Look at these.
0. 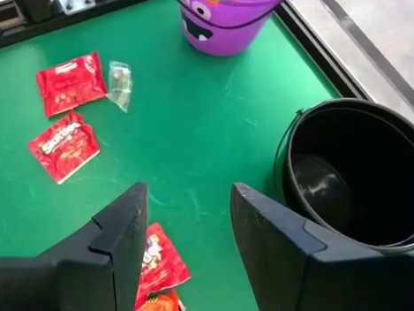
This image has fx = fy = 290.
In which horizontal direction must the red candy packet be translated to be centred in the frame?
Right.

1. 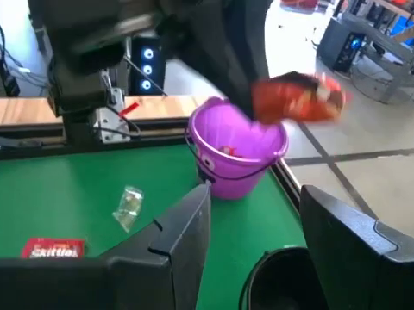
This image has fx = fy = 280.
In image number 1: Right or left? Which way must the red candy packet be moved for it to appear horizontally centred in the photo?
Right.

